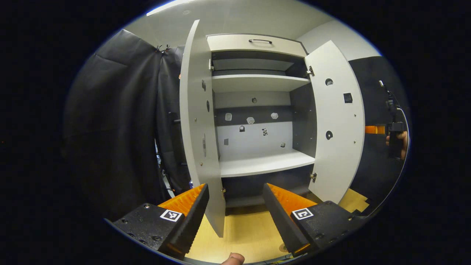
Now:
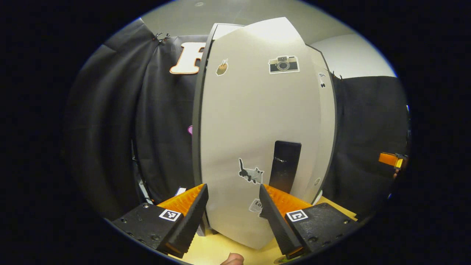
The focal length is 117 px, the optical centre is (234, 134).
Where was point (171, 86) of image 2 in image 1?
hidden
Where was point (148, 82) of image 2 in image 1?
[162, 89]
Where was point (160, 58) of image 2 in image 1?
[168, 67]
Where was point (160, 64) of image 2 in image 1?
[169, 73]
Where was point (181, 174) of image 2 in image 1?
hidden
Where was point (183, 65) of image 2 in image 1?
hidden
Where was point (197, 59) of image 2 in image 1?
hidden
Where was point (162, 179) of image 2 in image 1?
[183, 169]
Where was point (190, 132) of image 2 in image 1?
hidden
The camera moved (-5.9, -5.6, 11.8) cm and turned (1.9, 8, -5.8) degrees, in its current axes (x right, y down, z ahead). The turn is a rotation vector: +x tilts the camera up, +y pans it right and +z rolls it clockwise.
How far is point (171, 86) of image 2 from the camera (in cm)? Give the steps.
In image 1: hidden, so can't triangulate
Depth by eye ~ 56.3 cm
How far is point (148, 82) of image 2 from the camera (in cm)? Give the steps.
In image 1: (162, 89)
Lens distortion: too large to triangulate
Depth by eye ~ 49.7 cm
